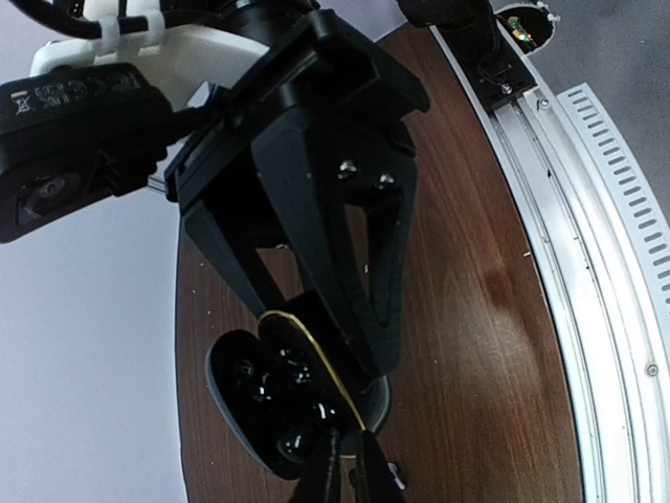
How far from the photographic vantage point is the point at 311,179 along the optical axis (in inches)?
3.44

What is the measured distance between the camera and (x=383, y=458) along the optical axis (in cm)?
7.5

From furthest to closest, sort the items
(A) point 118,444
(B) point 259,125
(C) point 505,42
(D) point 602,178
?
1. (A) point 118,444
2. (C) point 505,42
3. (D) point 602,178
4. (B) point 259,125

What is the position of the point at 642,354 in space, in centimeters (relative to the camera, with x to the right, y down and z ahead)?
(24.1, 7.5, 20.8)

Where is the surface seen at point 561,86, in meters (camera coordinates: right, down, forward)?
(0.231, -0.186, 0.293)

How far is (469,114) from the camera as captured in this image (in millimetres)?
364

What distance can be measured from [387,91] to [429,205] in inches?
11.40

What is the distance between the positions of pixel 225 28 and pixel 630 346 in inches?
13.41

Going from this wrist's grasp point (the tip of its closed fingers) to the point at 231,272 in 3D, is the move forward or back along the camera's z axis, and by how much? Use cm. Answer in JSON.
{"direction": "forward", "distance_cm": 2.3}

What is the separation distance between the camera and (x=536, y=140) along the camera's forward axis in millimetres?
310

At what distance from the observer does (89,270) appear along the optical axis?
624mm

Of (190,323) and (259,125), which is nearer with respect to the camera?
(259,125)

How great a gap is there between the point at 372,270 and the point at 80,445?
2.347 feet

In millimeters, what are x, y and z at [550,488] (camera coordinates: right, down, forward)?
(179, 197, 227)

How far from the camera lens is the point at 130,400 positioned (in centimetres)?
59.6

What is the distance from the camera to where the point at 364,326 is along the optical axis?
9.9 centimetres

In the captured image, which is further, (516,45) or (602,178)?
(516,45)

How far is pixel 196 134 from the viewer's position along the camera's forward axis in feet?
0.381

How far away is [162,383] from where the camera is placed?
2.188ft

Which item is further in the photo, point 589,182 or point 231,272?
point 589,182

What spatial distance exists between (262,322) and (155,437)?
2.341 feet

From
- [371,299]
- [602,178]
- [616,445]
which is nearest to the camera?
[371,299]

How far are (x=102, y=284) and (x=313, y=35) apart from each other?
2.510ft

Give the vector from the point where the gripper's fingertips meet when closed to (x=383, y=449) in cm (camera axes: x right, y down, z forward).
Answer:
(4.2, 14.7, 24.8)

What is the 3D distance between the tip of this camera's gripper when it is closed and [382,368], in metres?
0.025

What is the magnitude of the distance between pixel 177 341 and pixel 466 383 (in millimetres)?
616

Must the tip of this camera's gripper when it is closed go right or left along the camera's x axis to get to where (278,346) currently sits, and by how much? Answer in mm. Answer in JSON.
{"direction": "left", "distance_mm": 20}
